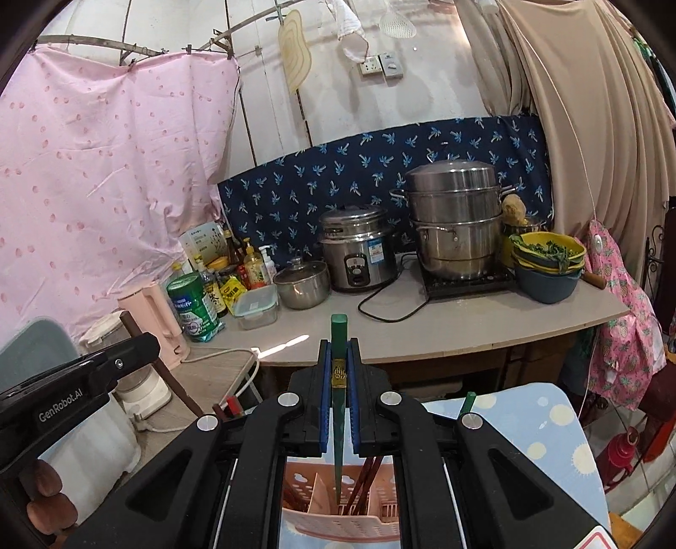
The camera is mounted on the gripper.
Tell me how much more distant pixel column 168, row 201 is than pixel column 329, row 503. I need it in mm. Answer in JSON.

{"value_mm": 570}

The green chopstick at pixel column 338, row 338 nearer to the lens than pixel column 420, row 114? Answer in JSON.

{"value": true}

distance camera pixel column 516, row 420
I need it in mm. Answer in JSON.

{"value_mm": 333}

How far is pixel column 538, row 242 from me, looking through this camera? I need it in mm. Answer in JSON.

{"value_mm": 644}

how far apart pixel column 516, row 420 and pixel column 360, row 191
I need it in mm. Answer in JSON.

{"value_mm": 923}

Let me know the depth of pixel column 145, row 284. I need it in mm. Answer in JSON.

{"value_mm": 538}

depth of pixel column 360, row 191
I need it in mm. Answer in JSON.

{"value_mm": 995}

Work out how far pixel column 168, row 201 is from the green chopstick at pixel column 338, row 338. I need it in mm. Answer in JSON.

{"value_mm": 1031}

